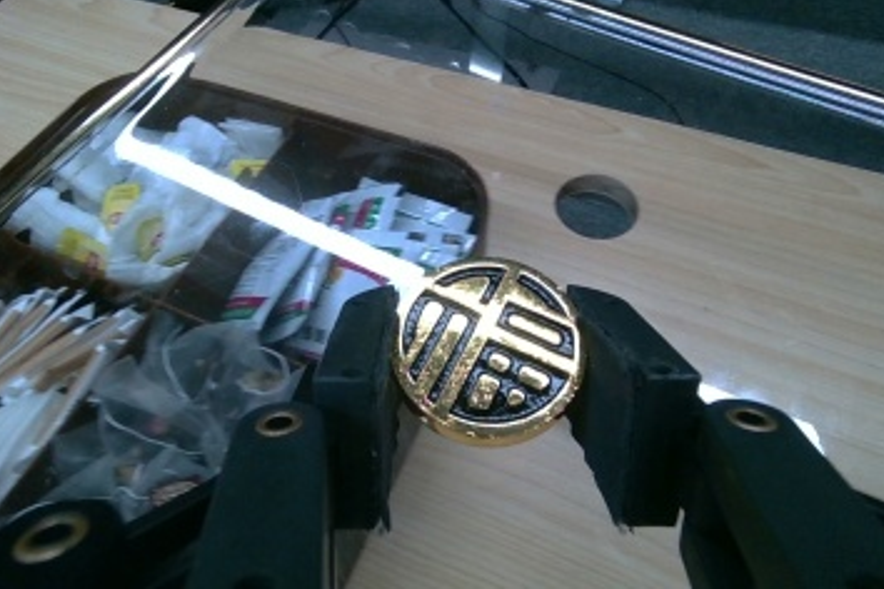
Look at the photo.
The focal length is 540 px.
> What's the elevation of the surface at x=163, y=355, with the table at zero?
Approx. 56mm.
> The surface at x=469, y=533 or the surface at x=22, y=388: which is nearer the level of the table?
The surface at x=469, y=533.
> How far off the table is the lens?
Approx. 263mm.
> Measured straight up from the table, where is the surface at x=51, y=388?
Approx. 53mm.
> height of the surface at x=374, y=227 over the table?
Approx. 45mm.
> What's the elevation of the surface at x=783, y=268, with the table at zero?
Approx. 0mm.
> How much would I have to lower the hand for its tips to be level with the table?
Approx. 163mm.
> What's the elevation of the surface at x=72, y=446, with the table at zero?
Approx. 49mm.
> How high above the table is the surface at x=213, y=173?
Approx. 48mm.
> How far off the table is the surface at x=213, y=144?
Approx. 48mm.
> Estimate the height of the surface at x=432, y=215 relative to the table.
Approx. 38mm.
